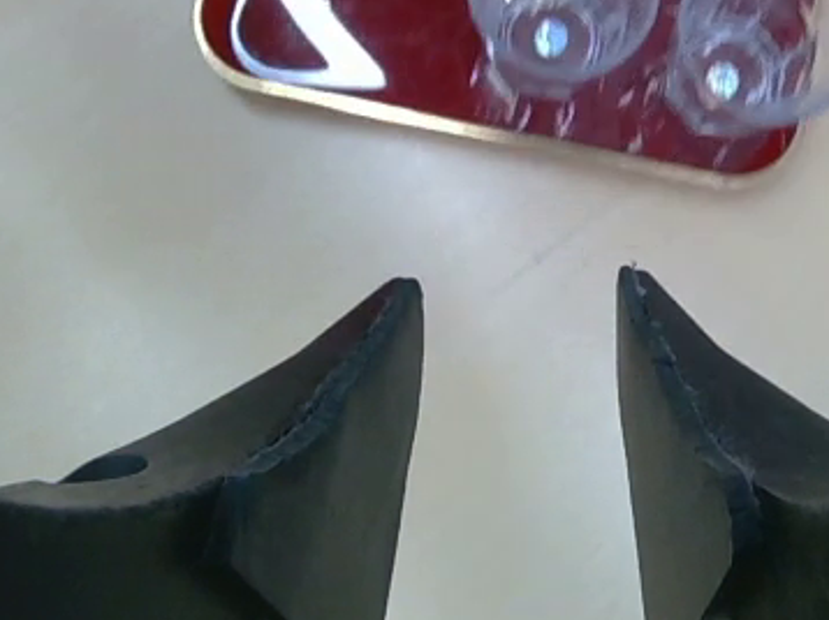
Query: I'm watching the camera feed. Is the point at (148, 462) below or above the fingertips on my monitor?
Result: In the frame, the point at (148, 462) is below the fingertips.
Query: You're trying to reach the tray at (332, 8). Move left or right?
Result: Going by the photo, left.
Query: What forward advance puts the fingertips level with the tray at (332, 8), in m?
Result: Looks like 0.204 meters.
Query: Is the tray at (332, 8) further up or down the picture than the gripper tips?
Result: The tray at (332, 8) is further up in the picture.
